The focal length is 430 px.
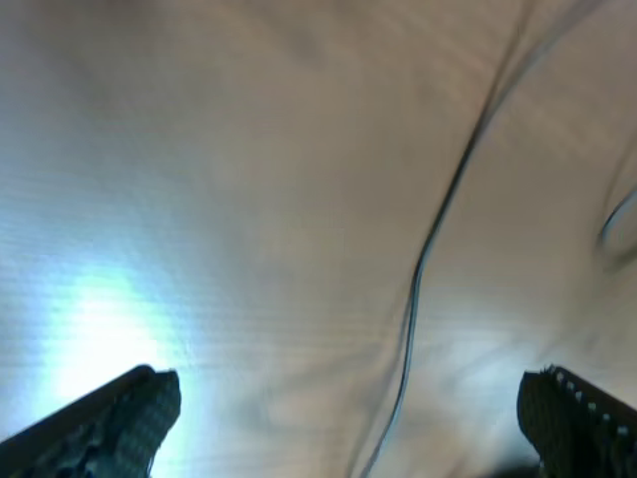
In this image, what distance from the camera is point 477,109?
28.8 cm

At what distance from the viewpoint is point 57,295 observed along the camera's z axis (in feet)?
0.68

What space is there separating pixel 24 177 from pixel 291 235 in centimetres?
12.8

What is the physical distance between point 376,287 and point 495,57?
176mm

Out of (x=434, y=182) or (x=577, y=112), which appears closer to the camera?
(x=434, y=182)

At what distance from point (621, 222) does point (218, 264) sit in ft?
1.41

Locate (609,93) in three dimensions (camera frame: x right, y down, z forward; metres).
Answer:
(0.252, -0.126, 0.352)

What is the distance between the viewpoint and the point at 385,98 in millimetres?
252

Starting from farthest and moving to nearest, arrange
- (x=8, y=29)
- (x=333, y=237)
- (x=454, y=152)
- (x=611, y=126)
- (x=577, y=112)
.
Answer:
1. (x=611, y=126)
2. (x=577, y=112)
3. (x=454, y=152)
4. (x=333, y=237)
5. (x=8, y=29)

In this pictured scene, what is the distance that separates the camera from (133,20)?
184 mm

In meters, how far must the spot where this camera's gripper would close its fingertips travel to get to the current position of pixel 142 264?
0.16

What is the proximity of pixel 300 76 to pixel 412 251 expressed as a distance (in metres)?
0.14

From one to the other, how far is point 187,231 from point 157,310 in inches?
1.79

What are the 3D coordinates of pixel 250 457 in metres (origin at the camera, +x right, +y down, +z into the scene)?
(-0.047, 0.151, 0.301)

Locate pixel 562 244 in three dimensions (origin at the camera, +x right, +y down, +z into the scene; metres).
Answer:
(0.233, 0.006, 0.396)

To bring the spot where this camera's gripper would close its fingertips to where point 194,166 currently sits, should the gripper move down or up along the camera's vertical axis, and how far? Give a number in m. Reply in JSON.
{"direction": "up", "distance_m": 0.069}

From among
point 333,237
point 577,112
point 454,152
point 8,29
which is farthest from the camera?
point 577,112

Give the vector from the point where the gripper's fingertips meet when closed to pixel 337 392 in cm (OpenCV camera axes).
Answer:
(0.8, 8.0, 22.4)

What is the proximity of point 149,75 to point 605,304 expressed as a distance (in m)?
0.53

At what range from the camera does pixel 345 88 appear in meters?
0.24

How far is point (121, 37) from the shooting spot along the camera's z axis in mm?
185

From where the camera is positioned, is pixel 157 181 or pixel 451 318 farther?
pixel 451 318

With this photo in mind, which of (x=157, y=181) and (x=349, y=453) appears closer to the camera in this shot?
(x=157, y=181)

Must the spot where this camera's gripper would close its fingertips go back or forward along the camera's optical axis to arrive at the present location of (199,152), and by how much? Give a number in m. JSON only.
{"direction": "forward", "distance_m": 0.120}

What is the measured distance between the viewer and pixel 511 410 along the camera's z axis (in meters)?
0.46

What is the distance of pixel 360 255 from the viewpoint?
0.28 m

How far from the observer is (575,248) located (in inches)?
16.15
